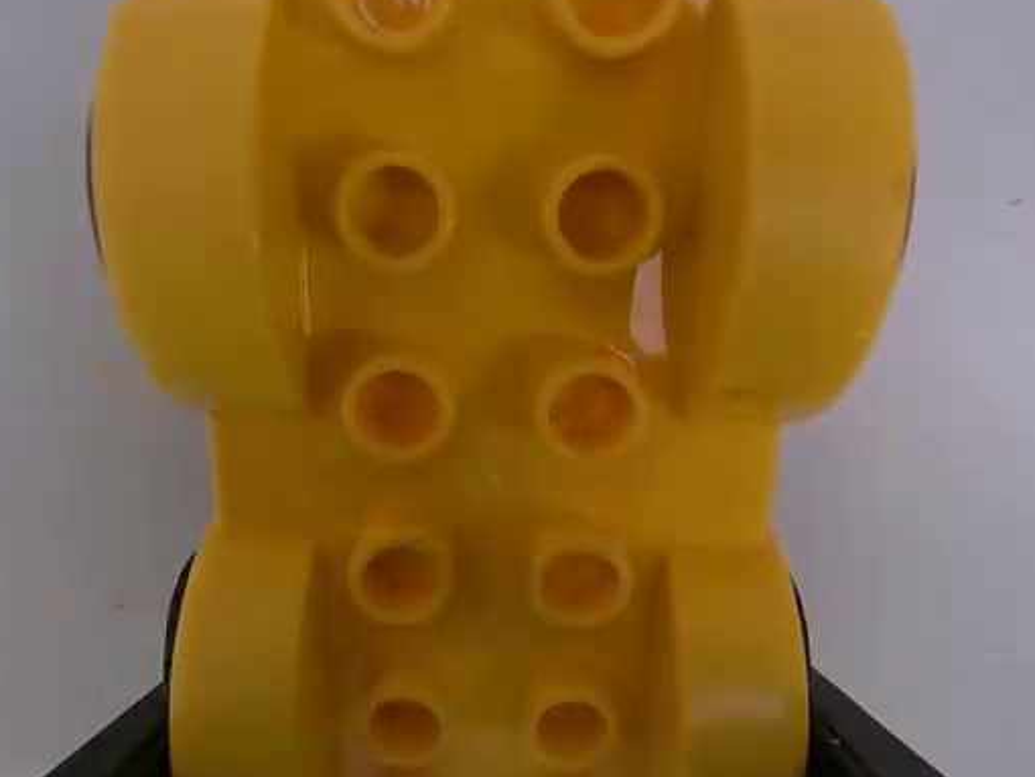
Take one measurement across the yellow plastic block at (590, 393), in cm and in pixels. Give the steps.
True size ≈ 5.3 cm
Endpoints: (177, 393), (837, 393)
Size in pixels = 837 - 177 = 660 px
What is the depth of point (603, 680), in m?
0.077
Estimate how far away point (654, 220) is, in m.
0.063
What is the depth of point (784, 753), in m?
0.068
